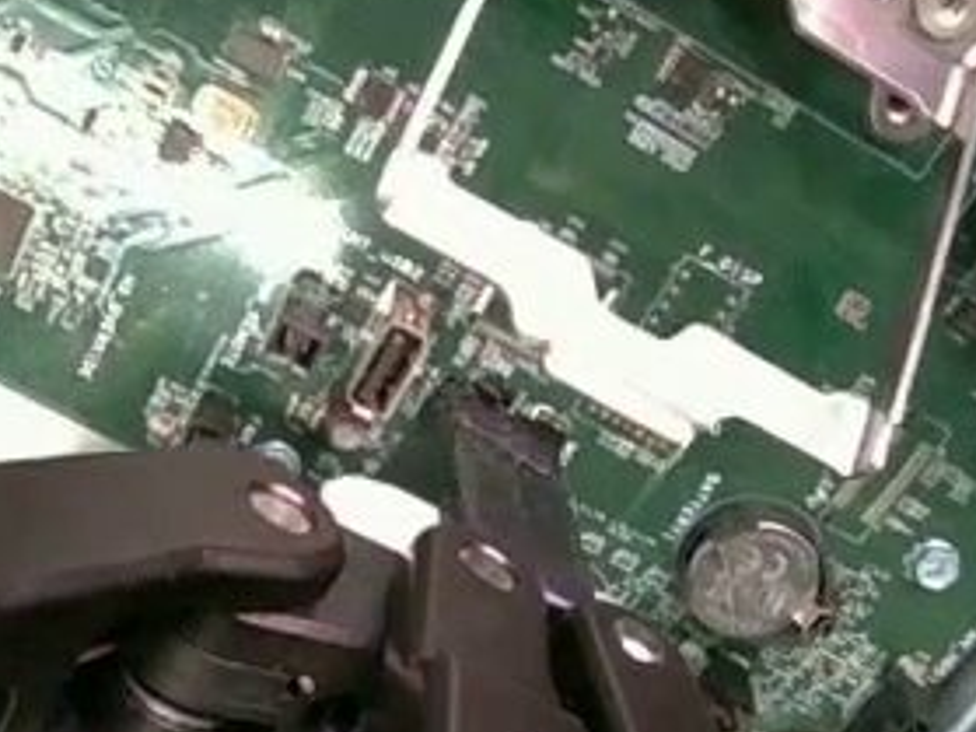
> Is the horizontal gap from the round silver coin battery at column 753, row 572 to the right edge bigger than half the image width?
No.
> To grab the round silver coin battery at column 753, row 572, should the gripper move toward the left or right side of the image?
Right.
